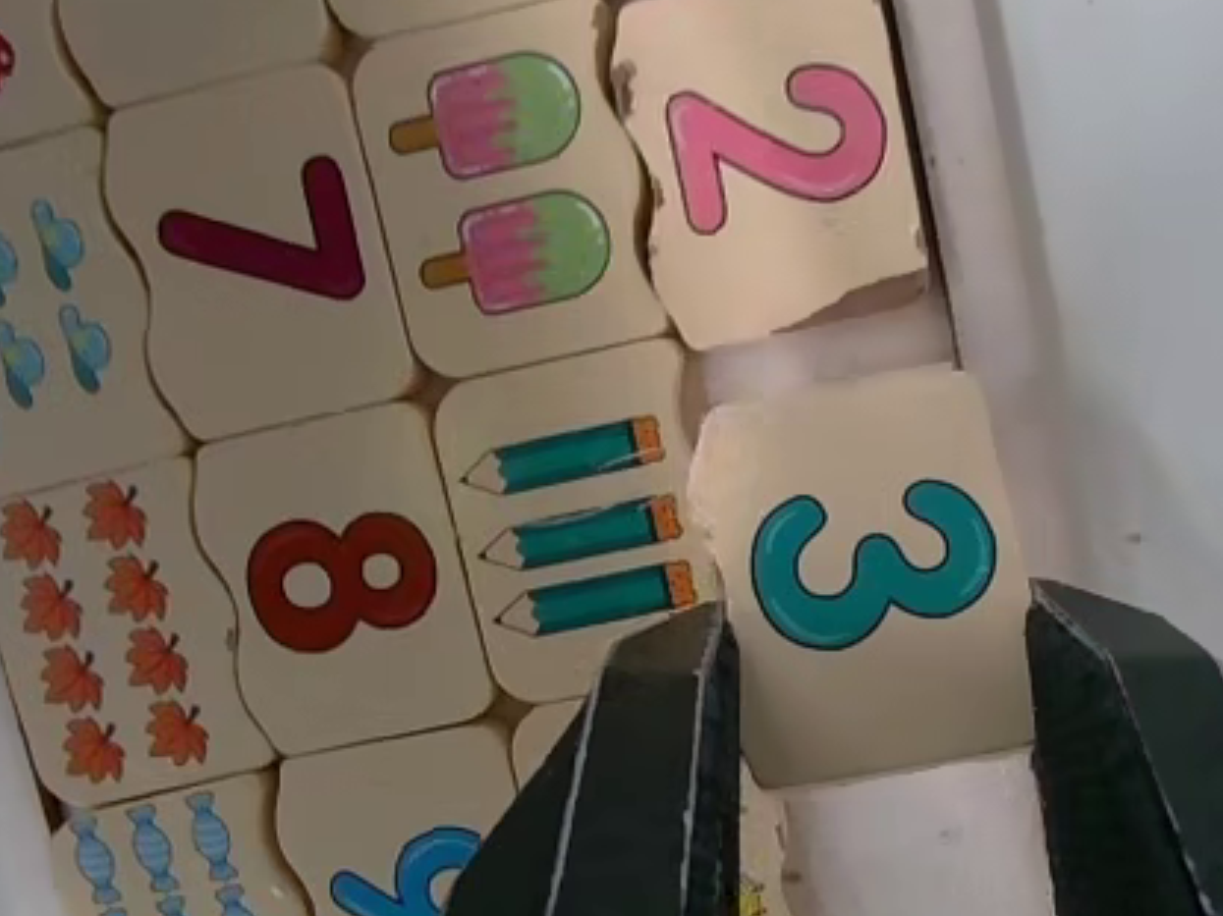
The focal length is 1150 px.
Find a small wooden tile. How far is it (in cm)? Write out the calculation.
Pixel: (322, 519)
Opposite edges: (300, 426), (375, 738)
Size in pixels = √((375 - 300)² + (738 - 426)²) = 321 px
Real size ≈ 3.5 cm
Depth = focal length · real size / size in pixels = 1150 · 3.5 / 321 = 12.5 cm
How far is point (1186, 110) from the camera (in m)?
0.11
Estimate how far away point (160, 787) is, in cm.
13.0
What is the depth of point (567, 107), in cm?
11.4
